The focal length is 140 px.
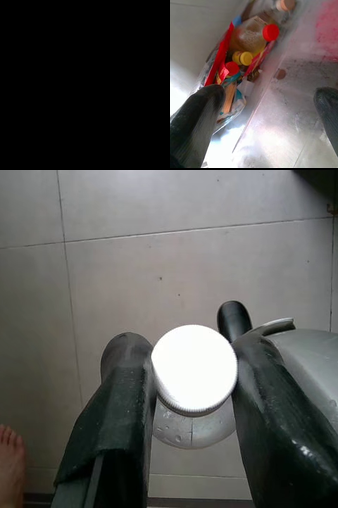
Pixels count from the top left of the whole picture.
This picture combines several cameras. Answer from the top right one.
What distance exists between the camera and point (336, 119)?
0.076 m

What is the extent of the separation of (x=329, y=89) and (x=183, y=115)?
8.5 cm

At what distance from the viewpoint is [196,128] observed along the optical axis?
61 mm

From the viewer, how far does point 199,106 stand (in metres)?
0.067

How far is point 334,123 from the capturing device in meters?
0.079

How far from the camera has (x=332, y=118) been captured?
0.259 ft

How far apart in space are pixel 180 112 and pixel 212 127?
0.026 metres

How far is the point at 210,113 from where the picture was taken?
0.076 metres

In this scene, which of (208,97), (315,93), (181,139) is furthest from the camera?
(315,93)

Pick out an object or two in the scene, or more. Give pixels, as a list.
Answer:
- red cap [270,32]

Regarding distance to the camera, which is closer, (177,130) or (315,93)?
(177,130)

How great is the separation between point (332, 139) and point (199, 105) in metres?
0.077

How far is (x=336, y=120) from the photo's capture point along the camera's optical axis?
0.076 metres

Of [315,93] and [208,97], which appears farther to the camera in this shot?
[315,93]

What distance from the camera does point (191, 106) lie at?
0.065 metres

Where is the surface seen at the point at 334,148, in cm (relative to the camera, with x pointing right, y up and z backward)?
(4.7, -3.8, -8.2)

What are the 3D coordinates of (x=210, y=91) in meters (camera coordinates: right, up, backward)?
(-0.025, -0.004, -0.082)
